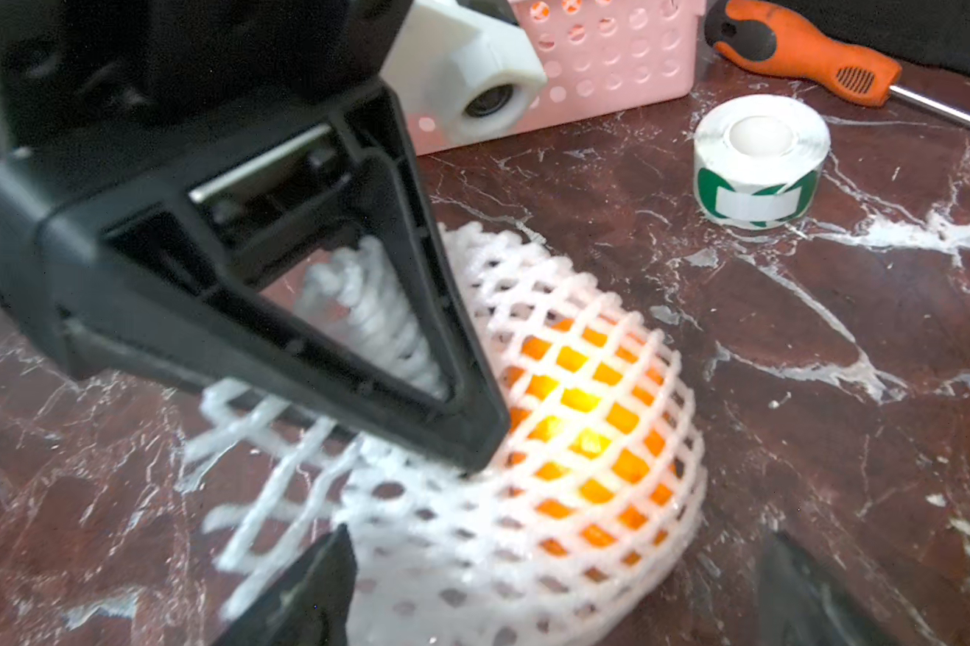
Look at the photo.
Q: If the camera were rotated 180 degrees about its viewing axis, would the tape roll appear to the left of the gripper?
A: Yes.
Q: To centre the tape roll in view, should the wrist camera pan left or right?
A: Right.
